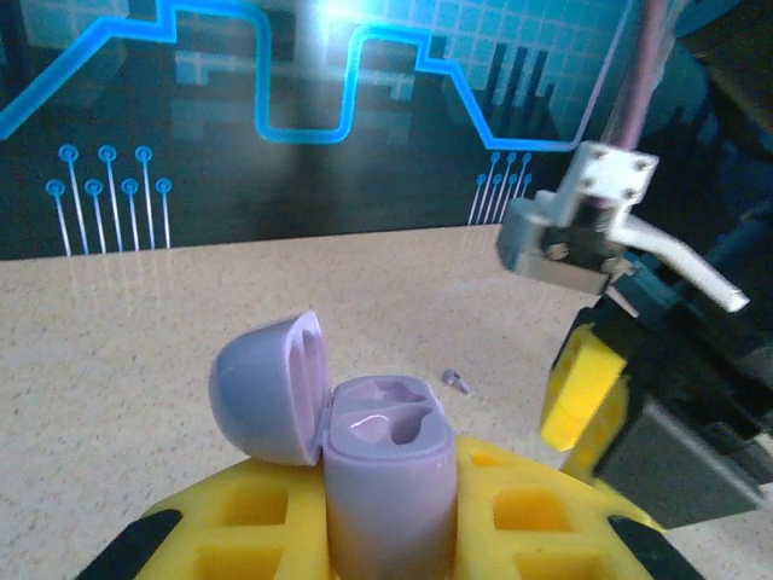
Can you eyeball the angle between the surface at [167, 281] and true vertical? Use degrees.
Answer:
90
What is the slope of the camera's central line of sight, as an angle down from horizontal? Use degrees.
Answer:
32
